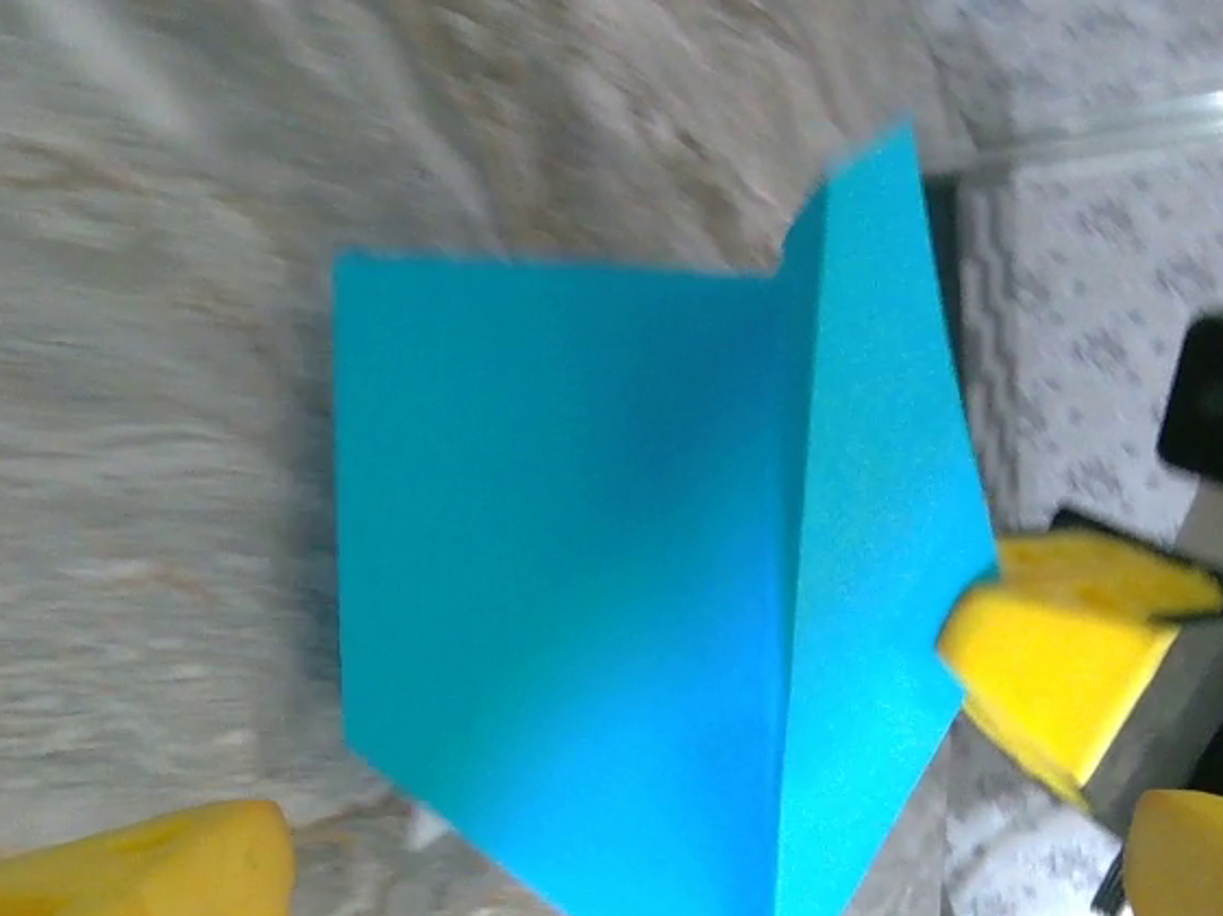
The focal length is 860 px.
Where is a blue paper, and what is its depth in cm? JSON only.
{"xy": [664, 527], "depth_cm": 13.9}
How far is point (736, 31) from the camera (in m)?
0.345
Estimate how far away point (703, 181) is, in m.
0.328
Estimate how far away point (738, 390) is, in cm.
13.1
